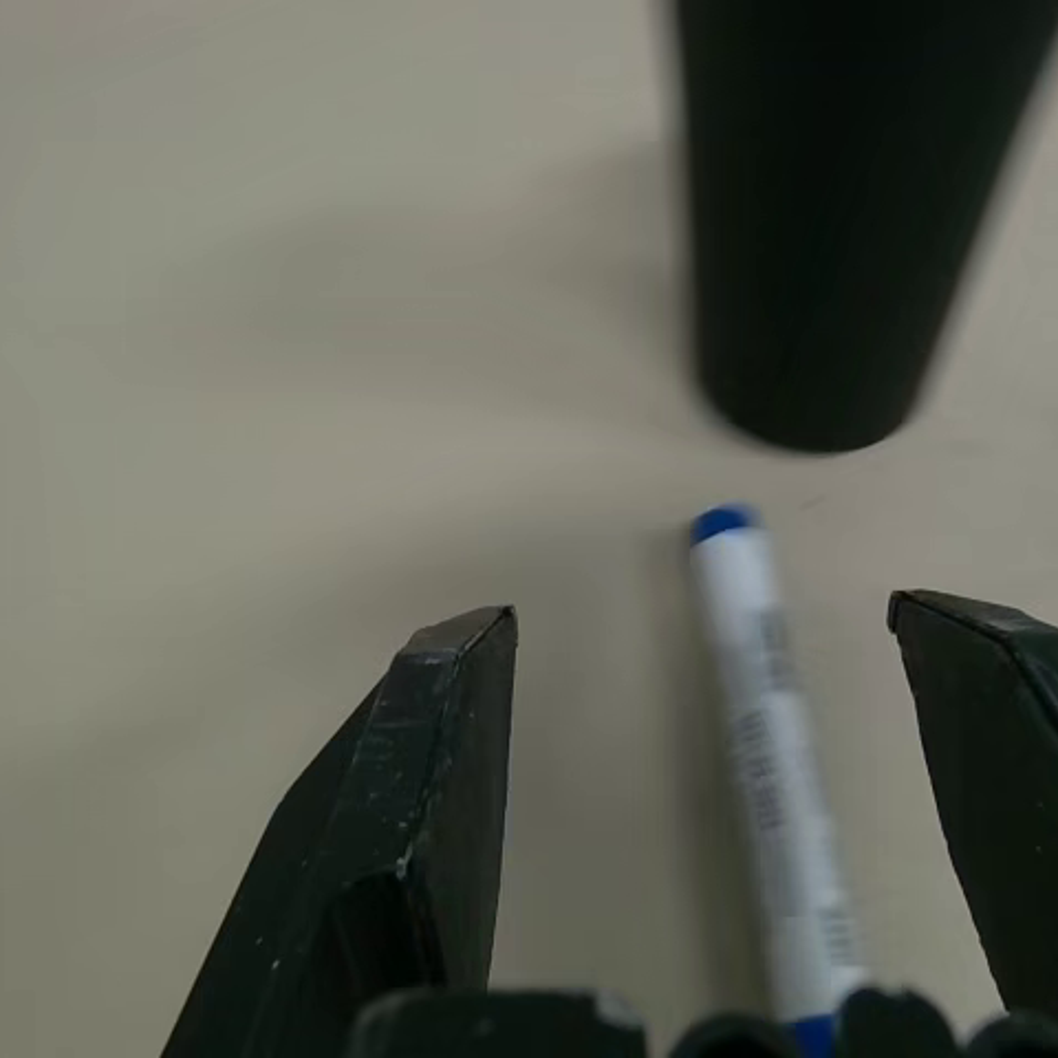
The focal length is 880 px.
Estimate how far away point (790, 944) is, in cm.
13.4
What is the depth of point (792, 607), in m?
0.177
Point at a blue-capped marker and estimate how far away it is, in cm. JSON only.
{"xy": [807, 931], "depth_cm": 13.5}
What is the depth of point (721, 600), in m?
0.170
